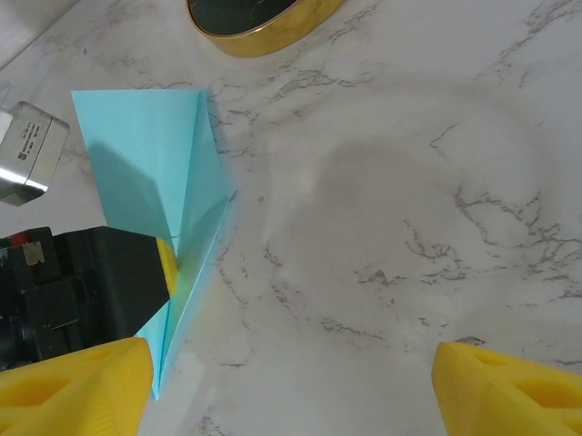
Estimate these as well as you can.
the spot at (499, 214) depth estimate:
0.141 m
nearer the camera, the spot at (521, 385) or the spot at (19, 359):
The spot at (521, 385)
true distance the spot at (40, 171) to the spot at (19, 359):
0.087 m
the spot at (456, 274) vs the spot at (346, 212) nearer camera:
The spot at (456, 274)
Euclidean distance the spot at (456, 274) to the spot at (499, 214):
0.029 m
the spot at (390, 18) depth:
0.188 m
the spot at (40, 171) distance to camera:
0.174 m
